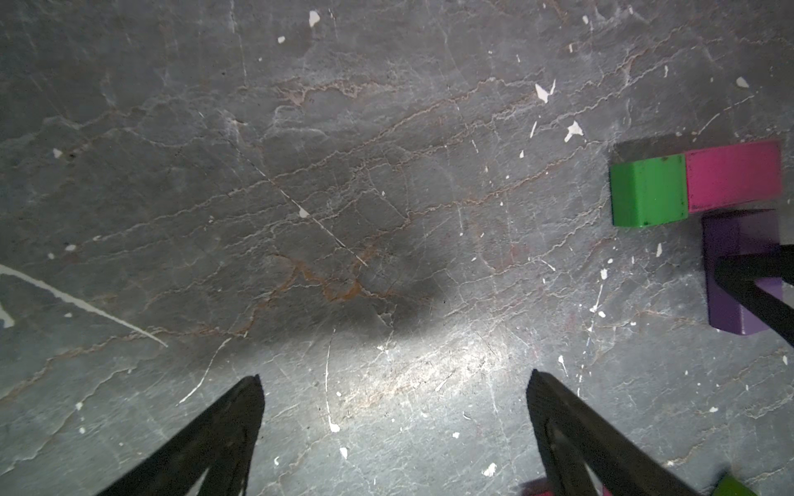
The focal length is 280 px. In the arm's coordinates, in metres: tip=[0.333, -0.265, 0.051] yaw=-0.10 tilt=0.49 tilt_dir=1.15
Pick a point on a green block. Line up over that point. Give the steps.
Green block: pixel (646, 183)
Spot straight below the gripper: (383, 350)
Error right in the picture ≈ 0.125 m
Error up in the picture ≈ 0.074 m
Picture right, in the arm's axes = (cos(yaw), sin(yaw)) = (cos(-0.10), sin(-0.10)) = (0.995, -0.100)
Picture up, in the arm's axes = (-sin(yaw), cos(yaw)) = (0.100, 0.995)
Move = error right * picture right + error up * picture up = 0.125 * (0.995, -0.100) + 0.074 * (0.100, 0.995) = (0.132, 0.061) m
Goal = tip + move = (0.333, -0.265) + (0.132, 0.061) = (0.465, -0.204) m
Distance to move = sqrt(0.132^2 + 0.061^2) = 0.145 m
Lined up already (within 0.02 m)? 0.145 >= 0.02, so no
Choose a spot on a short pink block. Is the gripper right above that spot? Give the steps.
Short pink block: pixel (721, 169)
Spot straight below the gripper: (383, 350)
Error right in the picture ≈ 0.169 m
Error up in the picture ≈ 0.081 m
Picture right, in the arm's axes = (cos(yaw), sin(yaw)) = (cos(-0.10), sin(-0.10)) = (0.995, -0.100)
Picture up, in the arm's axes = (-sin(yaw), cos(yaw)) = (0.100, 0.995)
Move = error right * picture right + error up * picture up = 0.169 * (0.995, -0.100) + 0.081 * (0.100, 0.995) = (0.176, 0.064) m
Goal = tip + move = (0.333, -0.265) + (0.176, 0.064) = (0.509, -0.201) m
Distance to move = sqrt(0.176^2 + 0.064^2) = 0.187 m
Lined up (within 0.02 m)? 0.187 >= 0.02, so no
